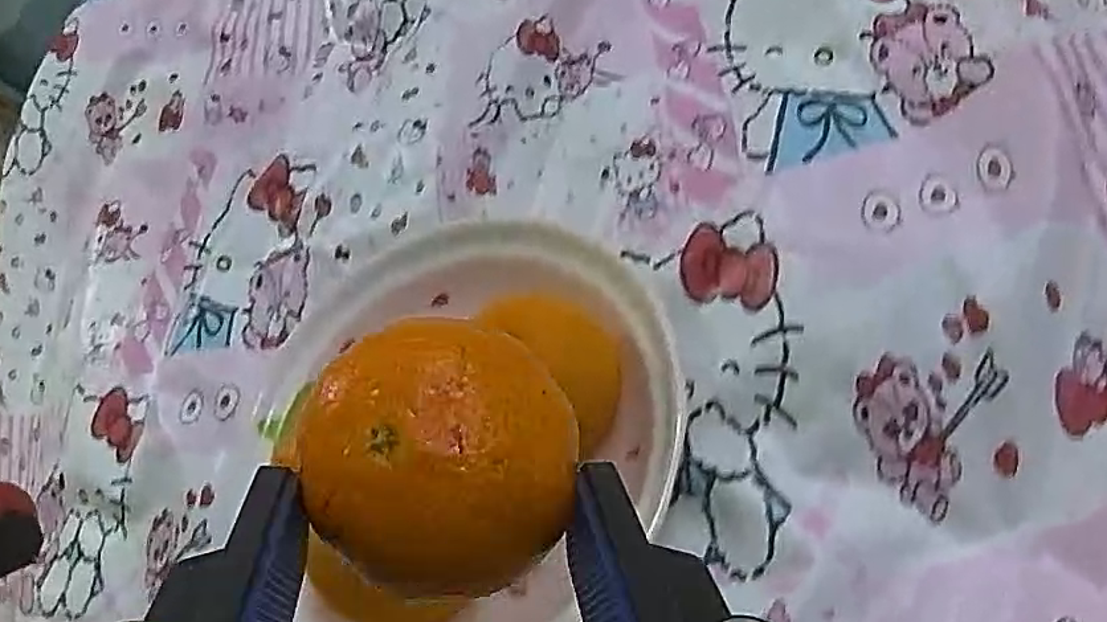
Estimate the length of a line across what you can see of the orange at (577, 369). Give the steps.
Physical size ~ 5.4 cm
Opposite edges: (518, 295), (614, 416)
Apparent size = sqrt((614 - 518)**2 + (416 - 295)**2) = 154 px
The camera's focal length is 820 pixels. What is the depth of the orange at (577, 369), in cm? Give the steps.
Distance = focal length * physical size / apparent size = 820 * 5.4 / 154 = 28.8 cm
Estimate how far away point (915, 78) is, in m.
0.265
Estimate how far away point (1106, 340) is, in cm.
19.0
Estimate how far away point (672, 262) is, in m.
0.301
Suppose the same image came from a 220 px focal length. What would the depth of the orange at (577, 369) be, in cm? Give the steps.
Distance = focal length * physical size / apparent size = 220 * 5.4 / 154 = 7.7 cm
